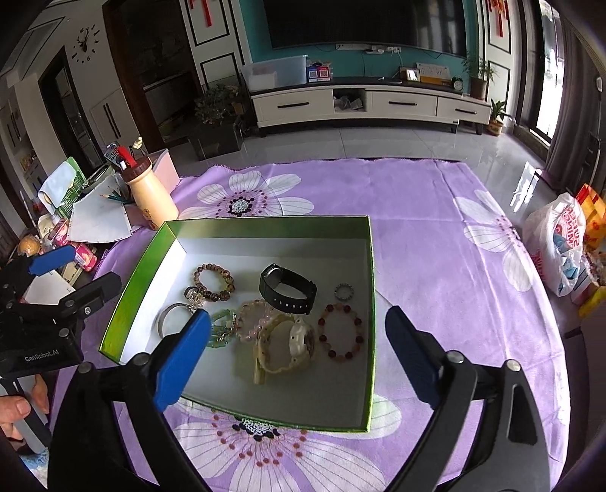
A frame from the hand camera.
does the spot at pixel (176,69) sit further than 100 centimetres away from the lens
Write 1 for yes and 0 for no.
1

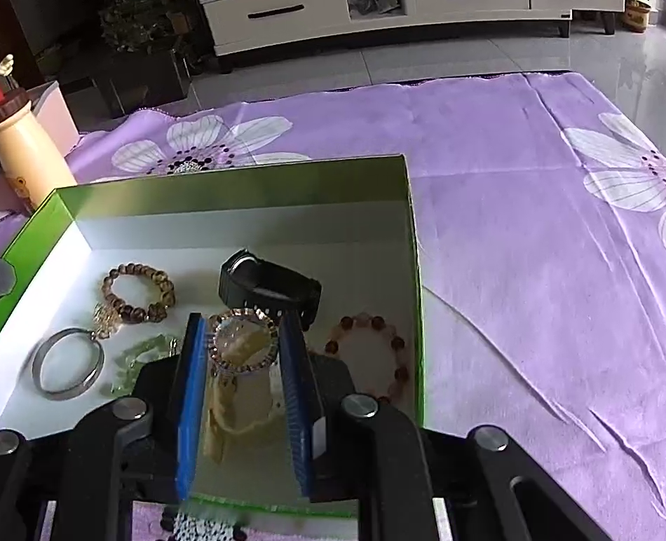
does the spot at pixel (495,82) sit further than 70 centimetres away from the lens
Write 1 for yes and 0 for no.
0

